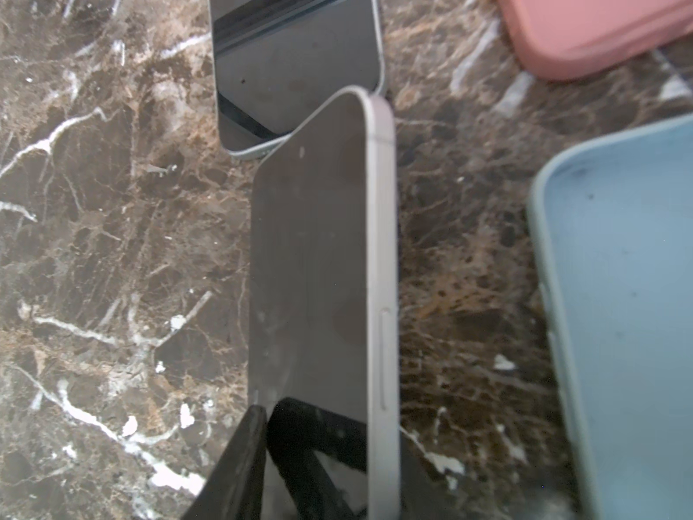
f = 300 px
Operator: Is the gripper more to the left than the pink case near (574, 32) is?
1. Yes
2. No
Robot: 1. Yes
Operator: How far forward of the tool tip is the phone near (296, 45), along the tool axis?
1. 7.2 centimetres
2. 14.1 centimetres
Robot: 1. 7.2 centimetres
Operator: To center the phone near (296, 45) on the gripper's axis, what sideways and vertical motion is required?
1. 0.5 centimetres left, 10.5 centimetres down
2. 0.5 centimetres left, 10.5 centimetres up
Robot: 2. 0.5 centimetres left, 10.5 centimetres up
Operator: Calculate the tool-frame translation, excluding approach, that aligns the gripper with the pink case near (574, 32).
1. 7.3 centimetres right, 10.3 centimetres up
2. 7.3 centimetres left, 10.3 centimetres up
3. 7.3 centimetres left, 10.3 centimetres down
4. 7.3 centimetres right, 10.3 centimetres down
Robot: 1. 7.3 centimetres right, 10.3 centimetres up
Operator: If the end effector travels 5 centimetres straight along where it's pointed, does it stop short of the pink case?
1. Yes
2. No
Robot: 2. No
